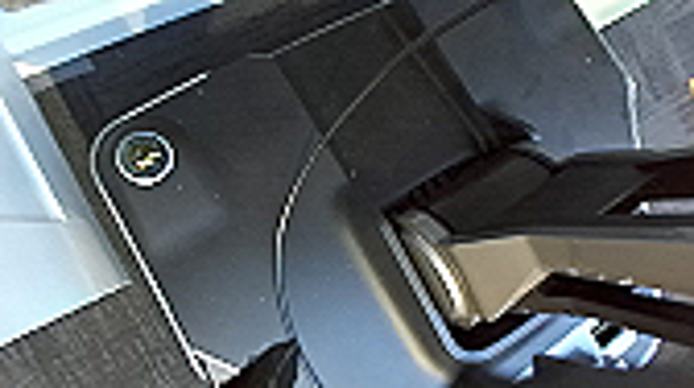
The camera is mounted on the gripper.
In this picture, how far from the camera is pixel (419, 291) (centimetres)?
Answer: 37.4 cm.
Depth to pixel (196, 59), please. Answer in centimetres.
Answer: 66.6 cm.
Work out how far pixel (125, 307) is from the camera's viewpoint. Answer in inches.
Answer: 24.6 in.
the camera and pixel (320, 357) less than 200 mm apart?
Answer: No.
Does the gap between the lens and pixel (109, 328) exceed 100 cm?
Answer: No.
